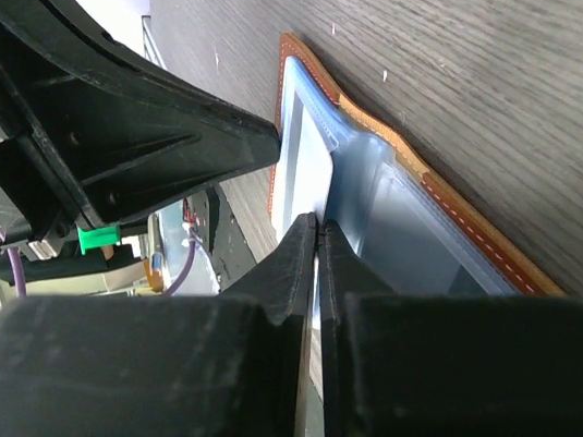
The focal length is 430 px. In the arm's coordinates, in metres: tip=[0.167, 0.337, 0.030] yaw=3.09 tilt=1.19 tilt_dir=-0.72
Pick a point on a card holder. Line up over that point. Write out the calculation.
Card holder: pixel (464, 215)
Spot straight below the gripper: (354, 219)
Error right in the image ≈ 0.055 m
Error up in the image ≈ 0.021 m
Image right, in the arm's axes = (cos(yaw), sin(yaw)) = (cos(3.09), sin(3.09)) = (-0.999, 0.052)
Image up, in the arm's axes = (-sin(yaw), cos(yaw)) = (-0.052, -0.999)
Move = error right · image right + error up · image up = 0.055 · (-0.999, 0.052) + 0.021 · (-0.052, -0.999) = (-0.056, -0.018) m
Goal = tip + move = (0.167, 0.337) + (-0.056, -0.018) = (0.111, 0.319) m
Length of the move = √((-0.056)² + (-0.018)²) = 0.059 m
Lined up already (within 0.02 m)? 0.059 ≥ 0.02, so no
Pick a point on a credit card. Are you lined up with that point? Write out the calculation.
Credit card: pixel (306, 159)
Spot straight below the gripper: (354, 219)
Error right in the image ≈ -0.013 m
Error up in the image ≈ 0.021 m
Image right, in the arm's axes = (cos(yaw), sin(yaw)) = (cos(3.09), sin(3.09)) = (-0.999, 0.052)
Image up, in the arm's axes = (-sin(yaw), cos(yaw)) = (-0.052, -0.999)
Move = error right · image right + error up · image up = -0.013 · (-0.999, 0.052) + 0.021 · (-0.052, -0.999) = (0.012, -0.022) m
Goal = tip + move = (0.167, 0.337) + (0.012, -0.022) = (0.179, 0.315) m
Length of the move = √(0.012² + (-0.022)²) = 0.025 m
Lined up (within 0.02 m)? 0.025 ≥ 0.02, so no
